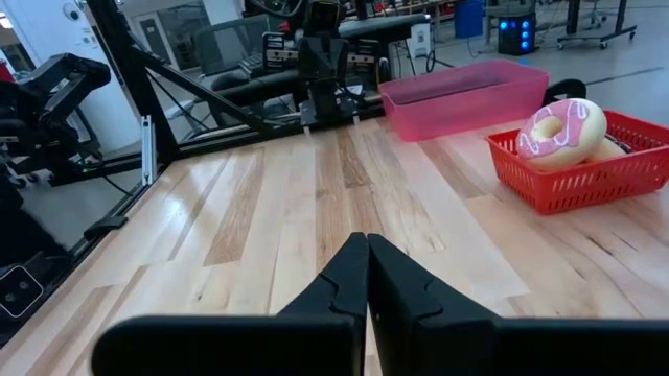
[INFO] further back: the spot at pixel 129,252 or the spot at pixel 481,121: The spot at pixel 481,121.
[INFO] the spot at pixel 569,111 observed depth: 34 cm.
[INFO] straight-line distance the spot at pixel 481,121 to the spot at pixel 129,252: 57 cm.
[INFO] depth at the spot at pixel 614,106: 264 cm.
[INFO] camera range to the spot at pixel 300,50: 50 cm.
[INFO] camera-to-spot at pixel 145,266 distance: 41 cm.
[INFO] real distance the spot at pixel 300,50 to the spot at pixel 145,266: 36 cm.
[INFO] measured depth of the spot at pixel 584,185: 33 cm.
